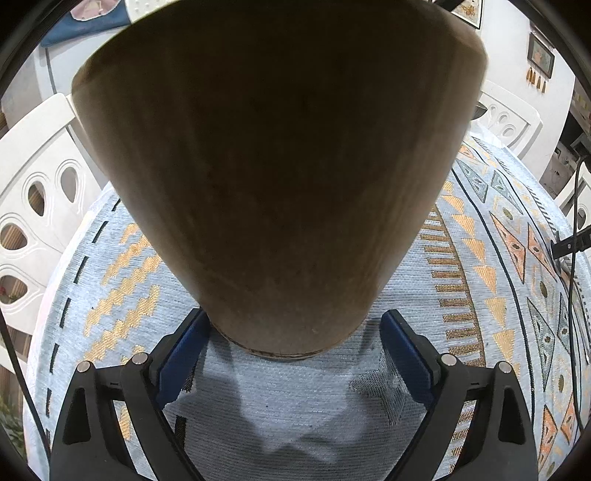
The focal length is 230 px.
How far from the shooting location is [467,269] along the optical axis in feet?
0.415

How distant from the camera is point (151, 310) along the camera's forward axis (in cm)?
11.1

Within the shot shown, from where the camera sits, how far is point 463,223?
6.03 inches

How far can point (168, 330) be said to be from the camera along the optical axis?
105 mm

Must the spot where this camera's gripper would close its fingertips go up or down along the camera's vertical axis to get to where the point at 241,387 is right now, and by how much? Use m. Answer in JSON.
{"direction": "down", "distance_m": 0.030}

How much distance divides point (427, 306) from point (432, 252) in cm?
4.3

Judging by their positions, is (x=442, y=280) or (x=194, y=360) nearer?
(x=194, y=360)

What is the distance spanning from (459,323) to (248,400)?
12.4 cm

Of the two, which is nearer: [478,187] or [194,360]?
[194,360]

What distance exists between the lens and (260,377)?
94 millimetres

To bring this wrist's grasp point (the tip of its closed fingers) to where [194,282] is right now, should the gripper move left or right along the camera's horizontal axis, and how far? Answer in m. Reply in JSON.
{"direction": "left", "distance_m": 0.027}

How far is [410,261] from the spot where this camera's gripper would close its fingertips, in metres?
0.081

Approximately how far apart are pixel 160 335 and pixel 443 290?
6.65 inches

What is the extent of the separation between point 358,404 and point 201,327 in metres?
0.083

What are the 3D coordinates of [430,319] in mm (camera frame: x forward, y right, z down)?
(108, 79, 40)

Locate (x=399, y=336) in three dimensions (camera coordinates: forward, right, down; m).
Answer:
(0.084, 0.045, 0.037)

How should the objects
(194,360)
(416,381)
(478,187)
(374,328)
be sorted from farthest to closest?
(478,187), (374,328), (194,360), (416,381)

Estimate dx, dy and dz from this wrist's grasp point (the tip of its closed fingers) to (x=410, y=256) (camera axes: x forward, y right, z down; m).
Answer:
(0.004, 0.077, -0.029)

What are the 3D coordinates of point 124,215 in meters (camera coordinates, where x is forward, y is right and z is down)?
(0.158, -0.146, -0.028)

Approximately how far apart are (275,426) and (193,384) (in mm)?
44

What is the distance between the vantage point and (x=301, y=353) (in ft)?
0.295

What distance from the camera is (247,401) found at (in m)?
0.086

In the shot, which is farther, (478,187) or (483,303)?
(478,187)

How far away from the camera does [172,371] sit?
2.66 inches

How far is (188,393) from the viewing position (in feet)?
0.282

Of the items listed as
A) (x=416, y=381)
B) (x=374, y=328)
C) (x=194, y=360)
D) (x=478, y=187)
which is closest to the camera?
(x=416, y=381)

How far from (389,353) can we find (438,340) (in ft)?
0.120
